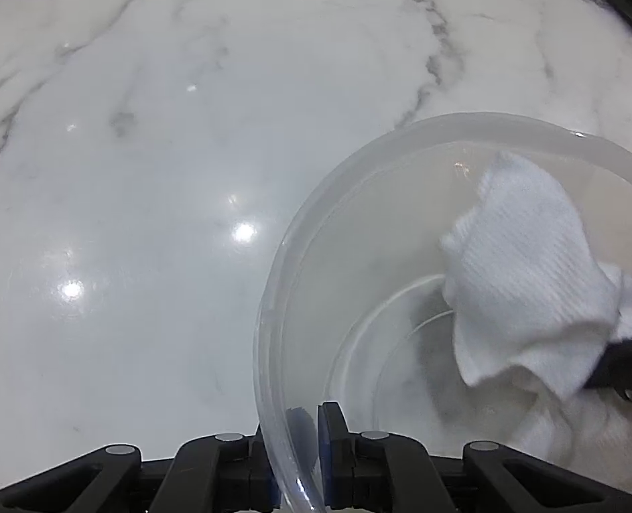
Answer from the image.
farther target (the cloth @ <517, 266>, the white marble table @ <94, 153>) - the white marble table
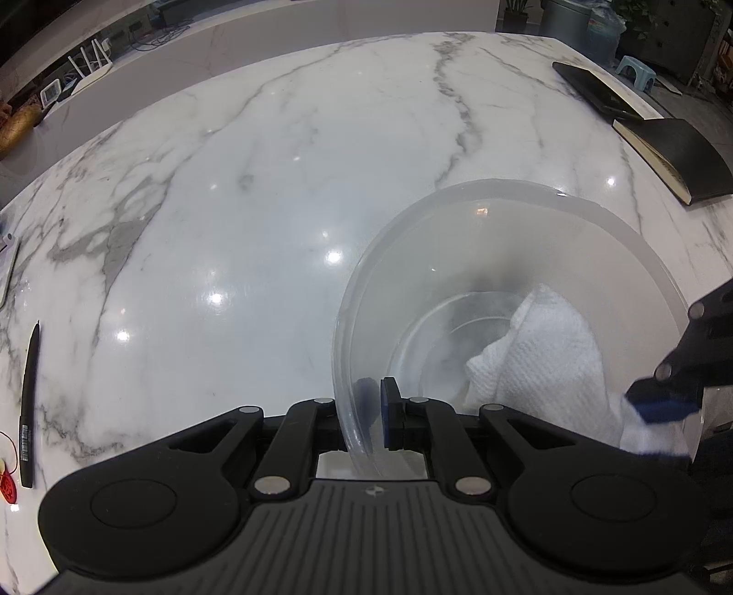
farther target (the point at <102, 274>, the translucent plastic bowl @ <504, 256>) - the point at <102, 274>
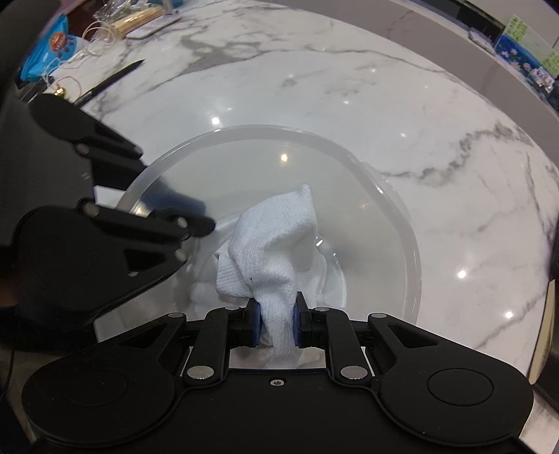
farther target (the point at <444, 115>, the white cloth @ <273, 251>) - the point at <444, 115>
